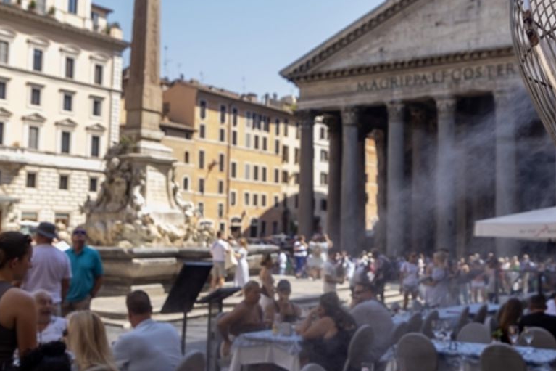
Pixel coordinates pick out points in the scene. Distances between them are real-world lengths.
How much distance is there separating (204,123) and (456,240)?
79.1 ft

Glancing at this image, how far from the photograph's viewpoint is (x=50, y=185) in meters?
39.9

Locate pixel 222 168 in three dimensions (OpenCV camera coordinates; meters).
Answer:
(-4.04, -1.30, 53.00)

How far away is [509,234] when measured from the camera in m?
11.8

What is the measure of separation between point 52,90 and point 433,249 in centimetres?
2303

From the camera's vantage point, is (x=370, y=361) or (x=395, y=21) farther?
(x=395, y=21)

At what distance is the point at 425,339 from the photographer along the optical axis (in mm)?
6356

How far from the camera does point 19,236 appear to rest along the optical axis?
372 centimetres

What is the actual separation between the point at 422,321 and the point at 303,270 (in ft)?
61.7

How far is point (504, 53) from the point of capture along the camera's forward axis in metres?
28.4

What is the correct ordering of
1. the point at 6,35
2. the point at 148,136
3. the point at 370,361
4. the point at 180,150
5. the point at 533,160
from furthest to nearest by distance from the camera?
1. the point at 180,150
2. the point at 6,35
3. the point at 533,160
4. the point at 148,136
5. the point at 370,361

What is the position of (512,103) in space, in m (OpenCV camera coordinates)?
(9.67, -3.37, 28.47)

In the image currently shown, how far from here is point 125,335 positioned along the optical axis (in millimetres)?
4956

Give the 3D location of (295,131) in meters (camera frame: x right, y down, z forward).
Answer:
(1.53, -4.68, 61.76)

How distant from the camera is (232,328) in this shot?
7.64 m

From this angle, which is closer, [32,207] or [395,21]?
[395,21]

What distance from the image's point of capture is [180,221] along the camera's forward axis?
1411 centimetres

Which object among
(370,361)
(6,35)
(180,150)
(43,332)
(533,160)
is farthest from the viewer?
(180,150)

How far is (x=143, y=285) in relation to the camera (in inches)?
502

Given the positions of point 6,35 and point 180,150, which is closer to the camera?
point 6,35

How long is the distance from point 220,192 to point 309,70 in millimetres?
20111

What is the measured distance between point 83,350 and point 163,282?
8.84m

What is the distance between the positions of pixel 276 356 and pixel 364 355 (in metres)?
0.89
